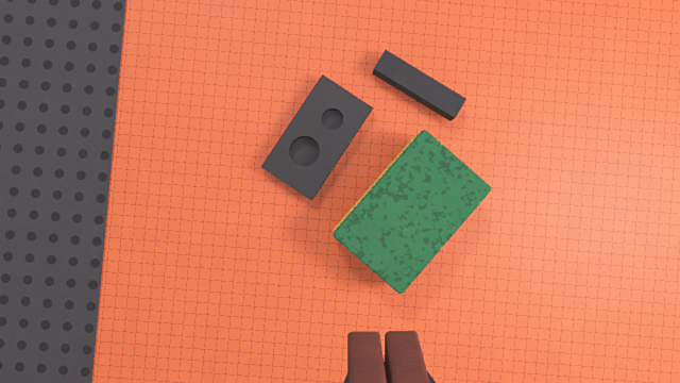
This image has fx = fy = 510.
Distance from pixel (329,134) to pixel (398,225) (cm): 7.9 cm
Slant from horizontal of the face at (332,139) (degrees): 0°
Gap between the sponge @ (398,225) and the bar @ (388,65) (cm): 2.2 cm
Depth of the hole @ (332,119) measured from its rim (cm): 0.6 cm
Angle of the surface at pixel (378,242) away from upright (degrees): 90°
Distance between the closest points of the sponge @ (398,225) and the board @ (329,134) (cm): 2.4 cm
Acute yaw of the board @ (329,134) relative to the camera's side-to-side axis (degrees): 57°
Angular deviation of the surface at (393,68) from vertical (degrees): 90°
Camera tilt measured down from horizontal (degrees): 88°
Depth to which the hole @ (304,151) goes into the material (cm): 0.8 cm
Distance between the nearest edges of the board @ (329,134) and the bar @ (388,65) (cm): 2.2 cm
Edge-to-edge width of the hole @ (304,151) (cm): 2.1 cm
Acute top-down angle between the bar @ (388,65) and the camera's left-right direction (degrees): 31°
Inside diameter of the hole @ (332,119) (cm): 1.5 cm
